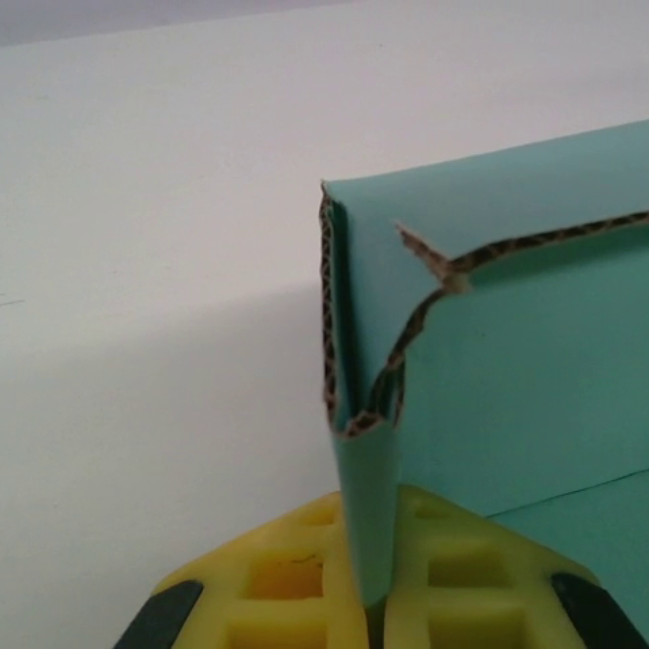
Question: What distance lies between the paper box located at (x=526, y=375) and the tips of the gripper (centimeters)? Format: JSON
Answer: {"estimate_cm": 5.4}

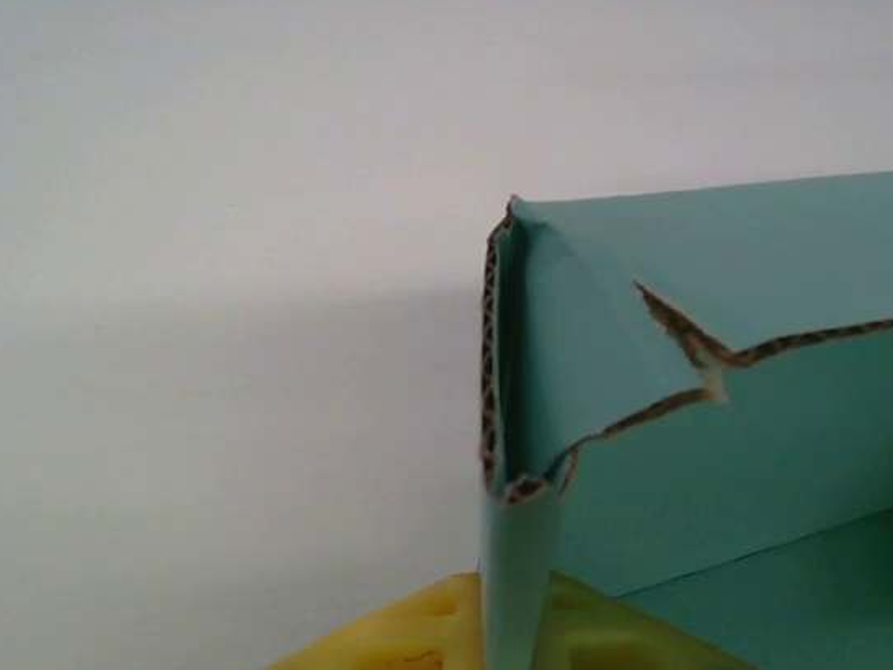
Question: What distance lies between the paper box located at (x=782, y=424) and the tips of the gripper (centimeters)? Format: JSON
Answer: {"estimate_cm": 7.5}

